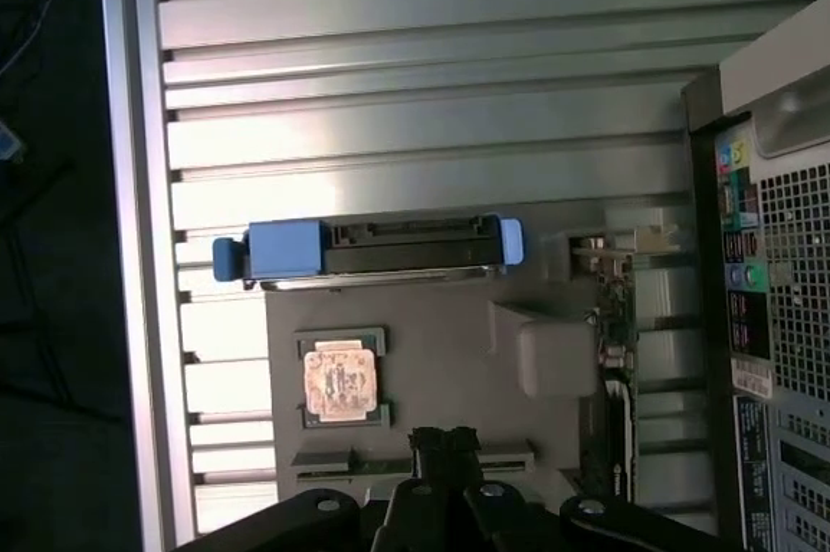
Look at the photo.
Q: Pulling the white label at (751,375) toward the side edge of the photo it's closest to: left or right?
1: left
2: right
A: 2
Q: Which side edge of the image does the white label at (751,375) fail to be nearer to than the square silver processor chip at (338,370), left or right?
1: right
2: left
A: 2
